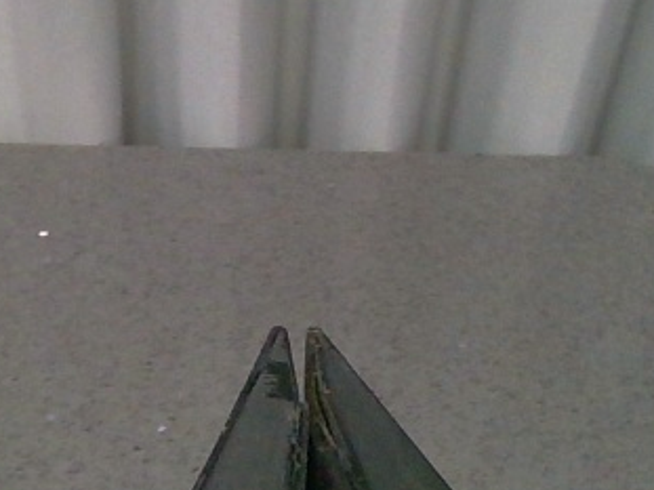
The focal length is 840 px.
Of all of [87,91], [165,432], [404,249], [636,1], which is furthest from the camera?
[636,1]

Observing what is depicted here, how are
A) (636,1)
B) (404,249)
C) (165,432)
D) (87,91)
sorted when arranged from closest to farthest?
(165,432) < (404,249) < (87,91) < (636,1)

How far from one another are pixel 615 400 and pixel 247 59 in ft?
1.090

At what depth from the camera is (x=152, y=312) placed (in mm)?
501

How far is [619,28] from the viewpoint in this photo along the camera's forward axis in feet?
2.126

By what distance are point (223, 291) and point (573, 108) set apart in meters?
0.324

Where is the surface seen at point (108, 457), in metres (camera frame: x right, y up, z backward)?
(-0.109, -0.105, -0.416)

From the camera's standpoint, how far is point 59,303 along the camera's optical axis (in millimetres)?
498

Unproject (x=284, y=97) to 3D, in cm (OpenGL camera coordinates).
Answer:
(-3.4, 11.8, -66.6)

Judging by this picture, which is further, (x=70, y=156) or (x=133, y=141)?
(x=133, y=141)

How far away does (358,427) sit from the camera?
84mm

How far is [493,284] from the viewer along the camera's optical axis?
55.2cm

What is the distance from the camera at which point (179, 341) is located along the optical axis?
48.3 centimetres

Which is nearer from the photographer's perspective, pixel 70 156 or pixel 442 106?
pixel 70 156

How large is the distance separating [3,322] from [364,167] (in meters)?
0.299

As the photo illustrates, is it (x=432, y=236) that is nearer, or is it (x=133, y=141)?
(x=432, y=236)

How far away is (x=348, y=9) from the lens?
61.4 cm

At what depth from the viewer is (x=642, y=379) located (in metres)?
0.498

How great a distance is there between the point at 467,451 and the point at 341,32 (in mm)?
324

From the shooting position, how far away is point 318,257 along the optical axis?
1.827 ft

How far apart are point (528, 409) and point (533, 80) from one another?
28.7 cm

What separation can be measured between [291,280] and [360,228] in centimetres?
7.7

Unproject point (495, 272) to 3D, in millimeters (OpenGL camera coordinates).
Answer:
(106, -16, -562)
